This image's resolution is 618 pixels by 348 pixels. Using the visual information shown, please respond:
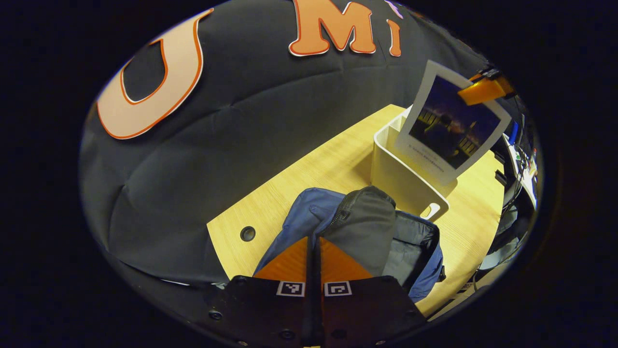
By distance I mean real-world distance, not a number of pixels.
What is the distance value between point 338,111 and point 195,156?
47.1 centimetres

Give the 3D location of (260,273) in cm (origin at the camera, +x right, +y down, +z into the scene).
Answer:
(-3.1, 7.2, 7.8)

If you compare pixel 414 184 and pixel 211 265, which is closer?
pixel 414 184

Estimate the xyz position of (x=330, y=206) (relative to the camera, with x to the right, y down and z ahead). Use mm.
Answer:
(46, 73, 322)

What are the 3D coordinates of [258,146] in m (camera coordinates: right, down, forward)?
(-0.135, -0.092, 0.393)

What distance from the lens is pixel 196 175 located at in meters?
0.314

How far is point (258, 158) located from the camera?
0.423 meters

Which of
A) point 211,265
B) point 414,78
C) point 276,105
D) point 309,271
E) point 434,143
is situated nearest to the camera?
point 309,271

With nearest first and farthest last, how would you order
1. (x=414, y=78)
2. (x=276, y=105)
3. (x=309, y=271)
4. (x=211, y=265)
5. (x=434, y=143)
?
(x=309, y=271) < (x=434, y=143) < (x=276, y=105) < (x=211, y=265) < (x=414, y=78)

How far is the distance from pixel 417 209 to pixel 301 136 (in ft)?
1.367

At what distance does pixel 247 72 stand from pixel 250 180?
1.138ft

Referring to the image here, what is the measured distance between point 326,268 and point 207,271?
2.028ft

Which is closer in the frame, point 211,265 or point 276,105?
point 276,105

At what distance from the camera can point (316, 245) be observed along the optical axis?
4.94 inches

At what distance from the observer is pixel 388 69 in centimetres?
47.1

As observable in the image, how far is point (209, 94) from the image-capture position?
8.25 inches

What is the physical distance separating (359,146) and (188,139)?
54.6 centimetres

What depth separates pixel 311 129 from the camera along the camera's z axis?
48.4cm

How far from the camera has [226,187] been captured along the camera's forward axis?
411mm

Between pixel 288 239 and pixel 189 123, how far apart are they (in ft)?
1.115

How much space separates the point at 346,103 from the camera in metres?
0.493

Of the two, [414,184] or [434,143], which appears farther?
[414,184]

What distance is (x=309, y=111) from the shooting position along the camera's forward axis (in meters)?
0.416
